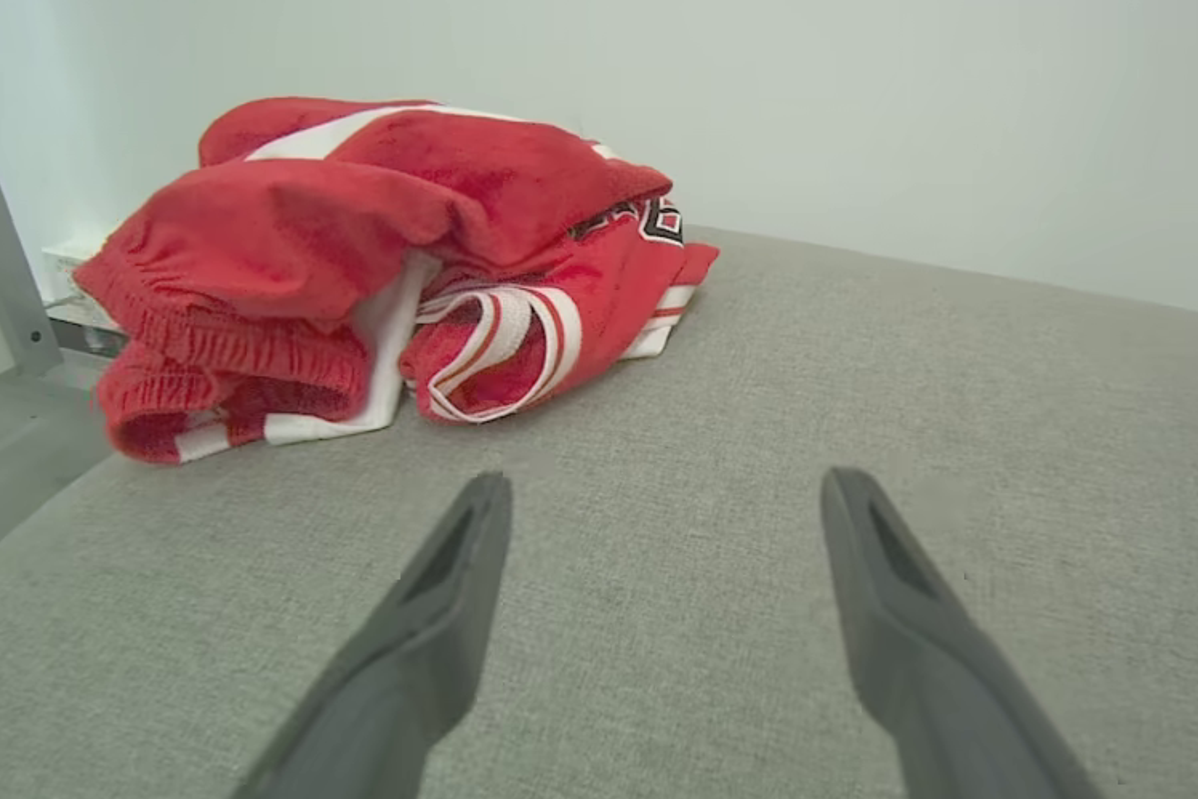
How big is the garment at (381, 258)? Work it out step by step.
Real span ≈ 23.9 cm
Endpoints: (94, 297), (678, 219)
Span in pixels = √((678 - 94)² + (297 - 219)²) = 589 px
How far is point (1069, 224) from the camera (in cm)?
63.5
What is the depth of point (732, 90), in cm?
65.5
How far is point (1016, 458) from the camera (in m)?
0.302
